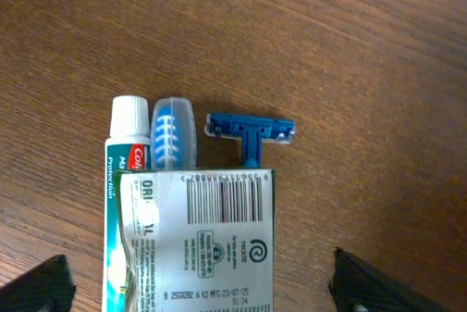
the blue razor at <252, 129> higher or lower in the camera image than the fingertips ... Higher.
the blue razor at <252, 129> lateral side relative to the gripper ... Right.
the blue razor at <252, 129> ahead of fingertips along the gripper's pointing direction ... 6.7 centimeters.
